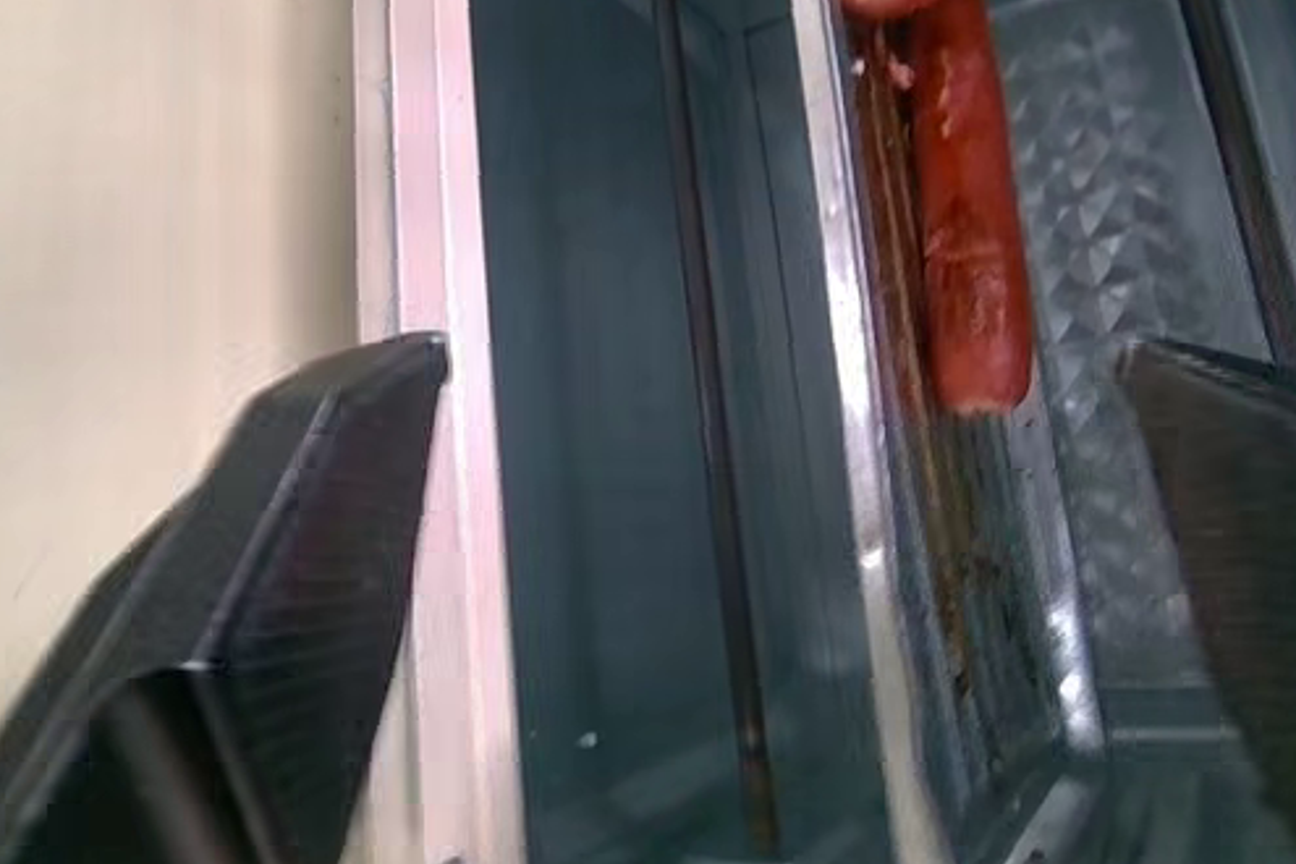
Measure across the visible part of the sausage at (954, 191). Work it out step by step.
Physical size: about 1.7 cm
Edges: (921, 194), (1015, 186)
Size in the image = sqrt((1015 - 921)^2 + (194 - 186)^2) = 94 px
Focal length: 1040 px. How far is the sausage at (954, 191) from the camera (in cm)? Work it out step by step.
Depth = focal length * physical size / size in the image = 1040 * 1.7 / 94 = 18.8 cm
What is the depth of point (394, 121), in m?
0.162
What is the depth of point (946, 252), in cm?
18.2
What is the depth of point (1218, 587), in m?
0.083
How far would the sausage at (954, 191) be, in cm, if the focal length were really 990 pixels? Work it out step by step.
Depth = focal length * physical size / size in the image = 990 * 1.7 / 94 = 17.9 cm
